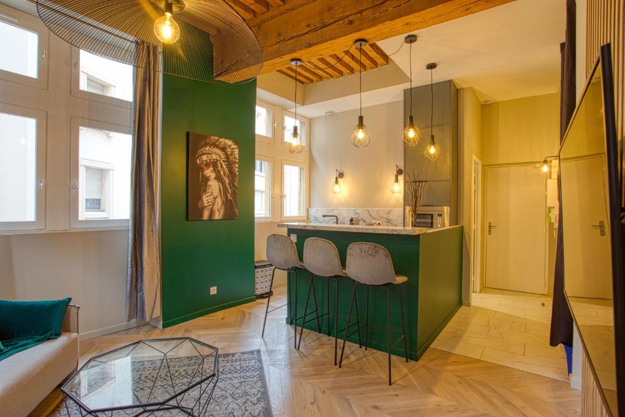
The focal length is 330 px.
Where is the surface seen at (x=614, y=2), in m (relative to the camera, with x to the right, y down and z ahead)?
(0.89, -0.61, 0.96)

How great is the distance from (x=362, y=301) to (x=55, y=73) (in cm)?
359

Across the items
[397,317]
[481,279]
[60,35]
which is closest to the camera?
[60,35]

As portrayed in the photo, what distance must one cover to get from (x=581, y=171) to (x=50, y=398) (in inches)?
124

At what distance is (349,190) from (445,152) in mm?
2016

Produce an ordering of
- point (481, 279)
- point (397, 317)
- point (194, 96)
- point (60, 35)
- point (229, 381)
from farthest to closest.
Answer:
point (481, 279), point (194, 96), point (397, 317), point (229, 381), point (60, 35)

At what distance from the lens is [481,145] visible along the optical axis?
538 cm

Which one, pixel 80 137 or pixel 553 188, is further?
pixel 553 188

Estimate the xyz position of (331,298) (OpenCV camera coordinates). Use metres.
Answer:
(0.20, 0.93, 3.38)

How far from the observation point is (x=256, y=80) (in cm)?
477

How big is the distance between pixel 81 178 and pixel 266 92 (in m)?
2.98

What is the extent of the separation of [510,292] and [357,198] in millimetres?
2885

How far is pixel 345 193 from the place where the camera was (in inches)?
243

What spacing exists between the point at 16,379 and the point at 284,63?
343 cm

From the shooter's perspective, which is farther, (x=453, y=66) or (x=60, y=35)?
(x=453, y=66)

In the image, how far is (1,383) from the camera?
167 centimetres

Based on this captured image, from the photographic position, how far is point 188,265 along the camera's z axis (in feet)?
12.5

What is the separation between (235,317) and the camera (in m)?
3.87

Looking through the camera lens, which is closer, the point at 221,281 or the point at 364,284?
the point at 364,284

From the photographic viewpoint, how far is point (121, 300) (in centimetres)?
345

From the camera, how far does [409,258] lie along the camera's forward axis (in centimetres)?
290

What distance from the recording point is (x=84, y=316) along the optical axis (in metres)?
3.19

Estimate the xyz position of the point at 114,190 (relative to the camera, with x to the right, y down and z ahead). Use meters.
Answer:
(-2.08, -0.19, 3.44)
